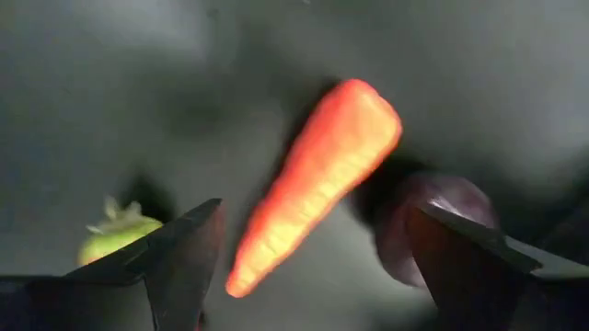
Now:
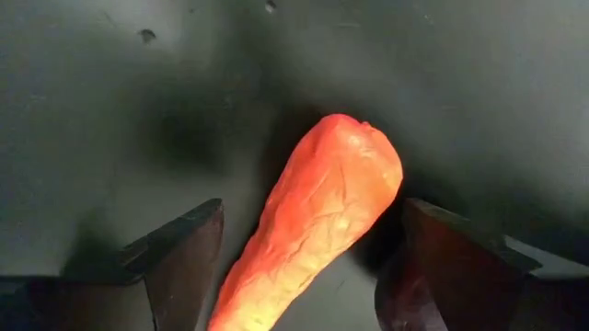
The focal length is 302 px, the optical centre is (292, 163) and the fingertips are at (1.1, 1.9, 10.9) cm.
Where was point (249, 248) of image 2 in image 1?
[277, 183]
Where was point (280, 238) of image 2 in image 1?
[307, 170]
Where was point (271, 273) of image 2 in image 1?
[297, 199]
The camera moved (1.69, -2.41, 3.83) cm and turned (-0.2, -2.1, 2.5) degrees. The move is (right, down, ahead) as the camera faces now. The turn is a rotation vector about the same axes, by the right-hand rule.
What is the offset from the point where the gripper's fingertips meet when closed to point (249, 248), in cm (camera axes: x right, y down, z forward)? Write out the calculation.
Same point in image 1: (277, 183)
Lens distortion: small
Corrected for the turn = (277, 183) rotated by (0.2, 2.1, -2.5) degrees = (289, 182)
Shift in y = 182 − 248 = -66 px
Pixels from centre = 182 − 163 = 19 px
Depth = (focal length × move down − pixels from centre × move ahead) ÷ shift = (302 × (-2.41) − 19 × 3.83) ÷ (-66) = (-727.82 − 72.77) ÷ (-66) = -800.59 ÷ (-66) = 12.1 cm
Right of the camera = (x − centre x) × depth ÷ focal length = (249 − 292) × 12.1 ÷ 302 = -1.7 cm
Down from the camera = (y − centre y) × depth ÷ focal length = (248 − 163) × 12.1 ÷ 302 = 3.4 cm
From the fingertips = (right, down, depth) − fingertips = (-1.7, 3.4, 12.1) − (1.1, 1.9, 10.9) = (-2.8, 1.5, 1.2) cm
If I closed now, would that point be between the fingertips? no
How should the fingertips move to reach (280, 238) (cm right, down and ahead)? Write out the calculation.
Same point in image 1: (307, 170)
Lens distortion: small
Corrected for the turn = (307, 170) rotated by (0.2, 2.1, -2.5) degrees = (318, 168)
Shift in y = 168 − 238 = -70 px
Pixels from centre = 168 − 163 = 5 px
Depth = (focal length × move down − pixels from centre × move ahead) ÷ shift = (302 × (-2.41) − 5 × 3.83) ÷ (-70) = (-727.82 − 19.15) ÷ (-70) = -746.97 ÷ (-70) = 10.7 cm
Right of the camera = (x − centre x) × depth ÷ focal length = (280 − 292) × 10.7 ÷ 302 = -0.4 cm
Down from the camera = (y − centre y) × depth ÷ focal length = (238 − 163) × 10.7 ÷ 302 = 2.7 cm
From the fingertips = (right, down, depth) − fingertips = (-0.4, 2.7, 10.7) − (1.1, 1.9, 10.9) = (-1.5, 0.8, -0.2) cm
If I closed now, would that point be between the fingertips? yes
